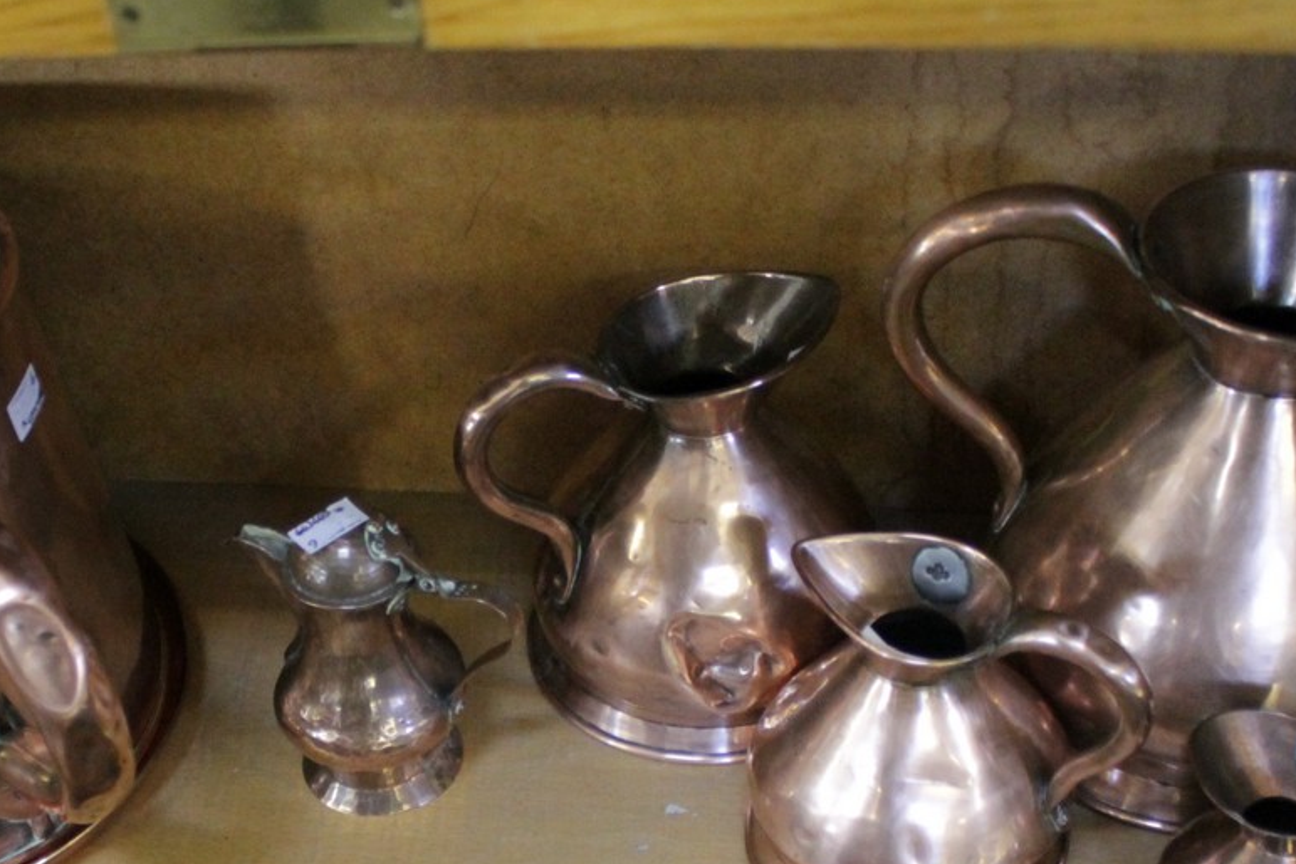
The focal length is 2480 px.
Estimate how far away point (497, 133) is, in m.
1.112
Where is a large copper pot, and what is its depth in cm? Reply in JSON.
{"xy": [1234, 457], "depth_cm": 98.2}
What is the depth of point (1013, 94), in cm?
106.1
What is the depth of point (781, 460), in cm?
106.6
